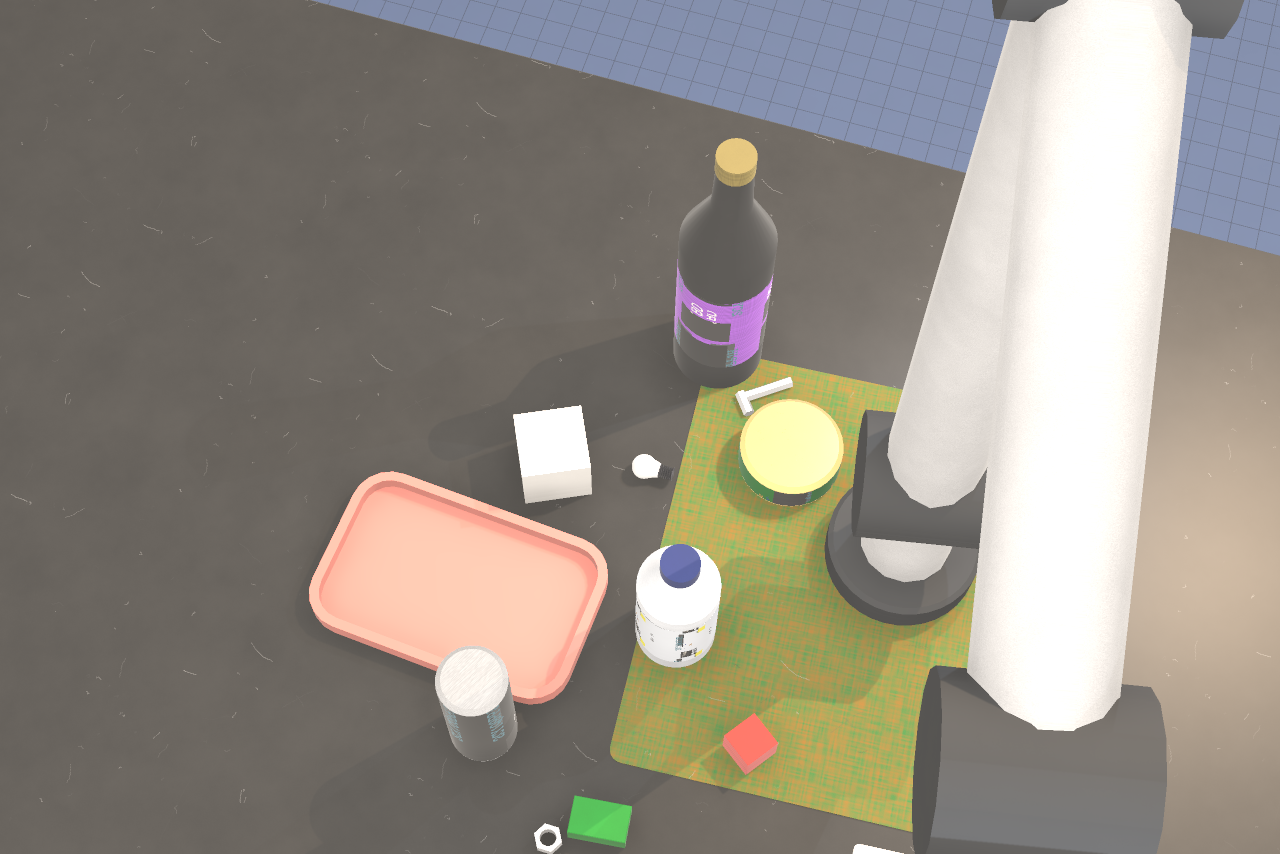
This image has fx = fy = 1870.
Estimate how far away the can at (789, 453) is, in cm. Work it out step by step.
Actual span ≈ 8.9 cm
Edge pixels: (777, 504), (803, 401)
Apparent span = √((803 - 777)² + (504 - 401)²) = 106 px
Depth = focal length · actual span / apparent span = 1870 · 8.9 / 106 = 157.0 cm
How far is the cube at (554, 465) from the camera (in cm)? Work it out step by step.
Actual span ≈ 7.4 cm
Edge pixels: (547, 410), (559, 498)
Apparent span = √((559 - 547)² + (498 - 410)²) = 89 px
Depth = focal length · actual span / apparent span = 1870 · 7.4 / 89 = 155.5 cm
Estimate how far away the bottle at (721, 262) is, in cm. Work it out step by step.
Actual span ≈ 7.3 cm
Edge pixels: (678, 257), (773, 269)
Apparent span = √((773 - 678)² + (269 - 257)²) = 96 px
Depth = focal length · actual span / apparent span = 1870 · 7.3 / 96 = 142.2 cm
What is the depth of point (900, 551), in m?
1.426
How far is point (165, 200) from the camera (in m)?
1.662
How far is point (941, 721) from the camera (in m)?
0.852
